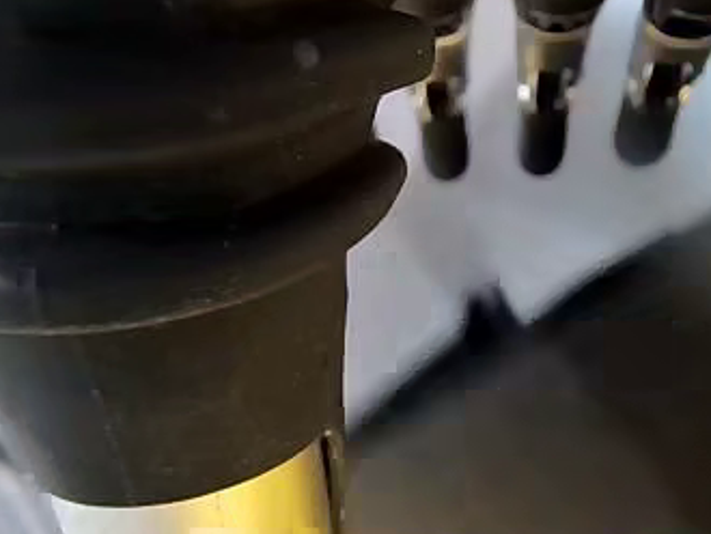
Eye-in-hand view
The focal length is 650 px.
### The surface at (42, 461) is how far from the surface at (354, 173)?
5 centimeters.

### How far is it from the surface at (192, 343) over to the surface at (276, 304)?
1 centimeter.

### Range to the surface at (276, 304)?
7 centimeters.

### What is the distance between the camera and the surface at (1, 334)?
7 centimeters.

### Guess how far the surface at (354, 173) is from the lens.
7 centimeters.

